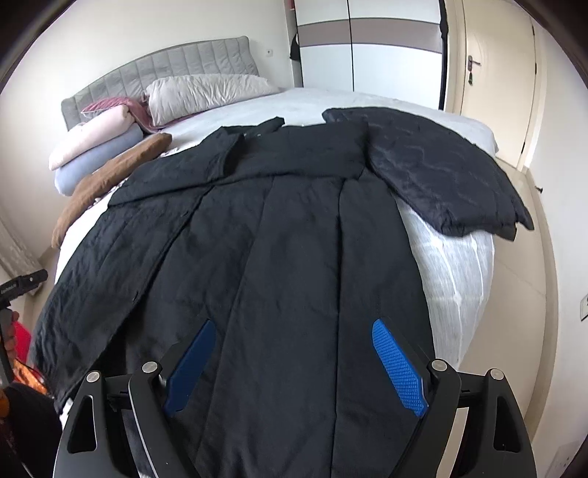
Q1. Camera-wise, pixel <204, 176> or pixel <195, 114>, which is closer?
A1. Pixel <204, 176>

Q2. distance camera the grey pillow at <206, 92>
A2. 107.3 cm

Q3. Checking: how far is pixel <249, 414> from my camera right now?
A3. 13.4 cm

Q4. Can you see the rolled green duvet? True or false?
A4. False

